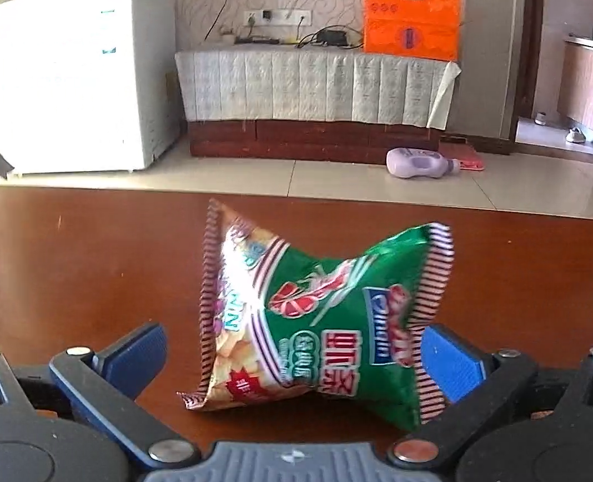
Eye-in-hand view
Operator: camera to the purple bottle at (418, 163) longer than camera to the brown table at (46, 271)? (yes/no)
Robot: Yes
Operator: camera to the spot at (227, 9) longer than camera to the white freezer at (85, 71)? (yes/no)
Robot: Yes
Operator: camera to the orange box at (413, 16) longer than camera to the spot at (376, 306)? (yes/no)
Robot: Yes
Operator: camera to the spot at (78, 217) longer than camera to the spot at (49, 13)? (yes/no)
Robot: No
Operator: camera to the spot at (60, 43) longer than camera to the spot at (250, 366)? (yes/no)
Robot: Yes
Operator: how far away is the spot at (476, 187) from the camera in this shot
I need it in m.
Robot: 1.67 m
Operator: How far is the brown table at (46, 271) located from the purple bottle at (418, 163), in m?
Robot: 1.58 m
